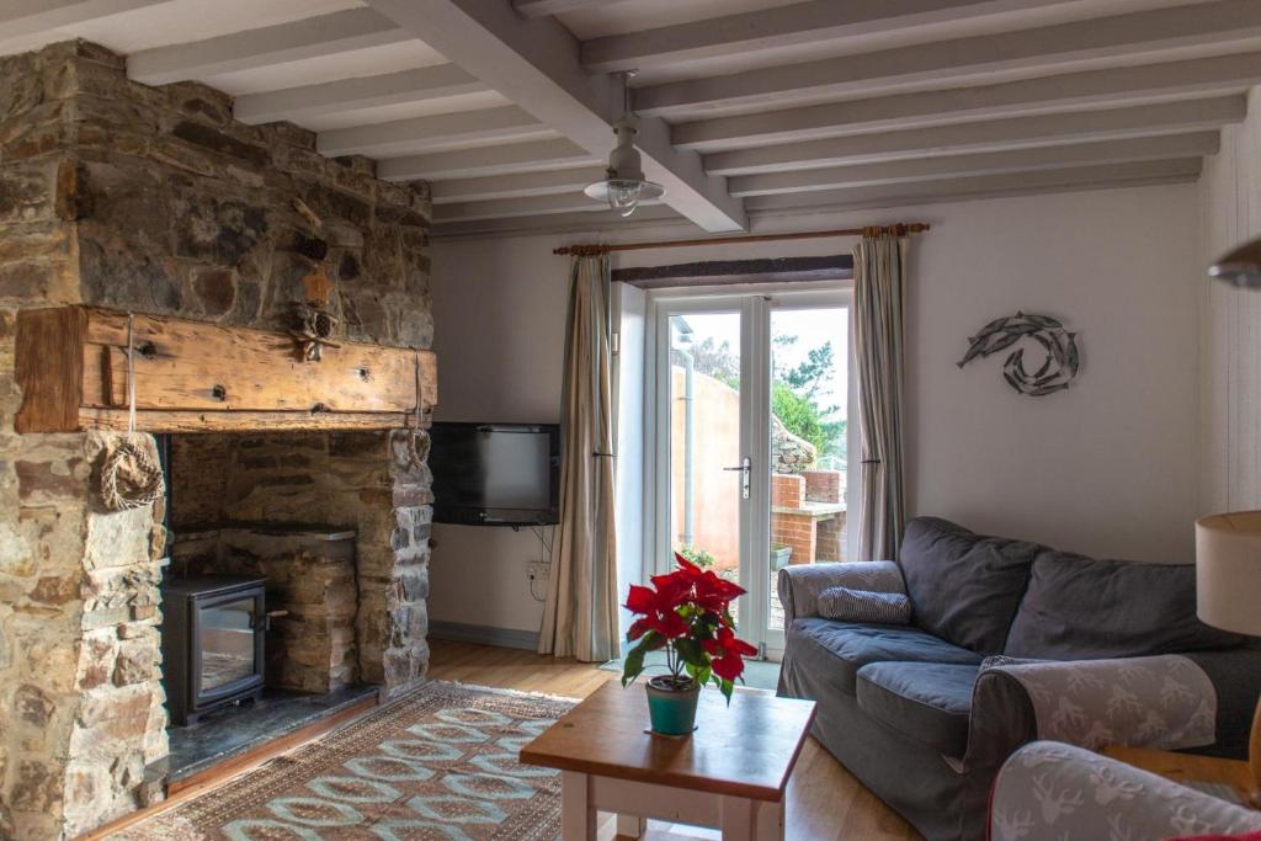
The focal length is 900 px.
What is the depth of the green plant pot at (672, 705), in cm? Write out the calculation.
Opposite edges: (672, 674), (672, 737)
True span ≈ 17.0 cm
Span in pixels = 737 - 674 = 63 px
Distance = focal length * true span / span in pixels = 900 * 17.0 / 63 = 242.9 cm
